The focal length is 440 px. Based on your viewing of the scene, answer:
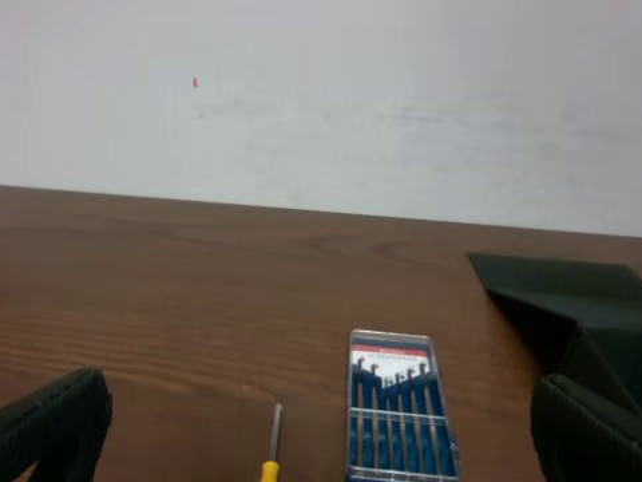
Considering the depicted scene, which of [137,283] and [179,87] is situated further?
[179,87]

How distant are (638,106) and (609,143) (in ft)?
0.170

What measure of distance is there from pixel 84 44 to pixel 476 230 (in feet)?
1.888

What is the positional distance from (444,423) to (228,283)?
0.258 m

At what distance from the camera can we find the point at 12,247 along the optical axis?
50.2 centimetres

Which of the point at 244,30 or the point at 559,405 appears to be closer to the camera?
the point at 559,405

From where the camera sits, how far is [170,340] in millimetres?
376

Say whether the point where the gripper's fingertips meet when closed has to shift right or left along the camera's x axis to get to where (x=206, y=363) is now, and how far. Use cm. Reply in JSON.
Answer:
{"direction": "left", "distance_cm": 9.3}

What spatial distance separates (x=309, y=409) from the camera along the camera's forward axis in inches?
12.52

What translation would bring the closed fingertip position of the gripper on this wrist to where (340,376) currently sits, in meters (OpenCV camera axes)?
(0.016, 0.075, 0.253)

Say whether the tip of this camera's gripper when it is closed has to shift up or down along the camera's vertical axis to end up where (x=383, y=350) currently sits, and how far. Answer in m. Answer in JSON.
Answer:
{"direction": "down", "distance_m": 0.058}

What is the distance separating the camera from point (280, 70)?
0.550m

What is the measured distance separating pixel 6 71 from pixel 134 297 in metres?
0.404

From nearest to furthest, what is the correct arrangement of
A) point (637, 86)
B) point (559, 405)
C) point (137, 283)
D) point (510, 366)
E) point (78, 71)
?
1. point (559, 405)
2. point (510, 366)
3. point (137, 283)
4. point (637, 86)
5. point (78, 71)

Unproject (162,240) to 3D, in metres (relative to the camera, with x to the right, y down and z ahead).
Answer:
(-0.196, -0.001, 0.536)

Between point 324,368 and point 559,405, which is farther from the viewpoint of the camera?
point 324,368

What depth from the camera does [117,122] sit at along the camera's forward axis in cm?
60.0

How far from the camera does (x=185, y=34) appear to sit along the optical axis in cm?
54.1

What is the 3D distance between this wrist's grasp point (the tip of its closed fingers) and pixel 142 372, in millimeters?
291

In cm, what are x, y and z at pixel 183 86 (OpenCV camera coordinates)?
(-18.0, -20.3, 57.0)

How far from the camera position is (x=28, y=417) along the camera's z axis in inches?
2.80

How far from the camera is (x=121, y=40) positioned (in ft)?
1.810

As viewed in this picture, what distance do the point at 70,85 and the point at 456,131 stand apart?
1.704 ft

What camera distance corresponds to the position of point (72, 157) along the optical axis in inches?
24.80

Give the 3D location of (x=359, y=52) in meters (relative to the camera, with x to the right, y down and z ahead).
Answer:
(0.047, -0.230, 0.531)

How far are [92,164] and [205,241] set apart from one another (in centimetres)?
23.9

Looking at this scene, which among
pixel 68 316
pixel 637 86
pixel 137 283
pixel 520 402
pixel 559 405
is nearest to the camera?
pixel 559 405
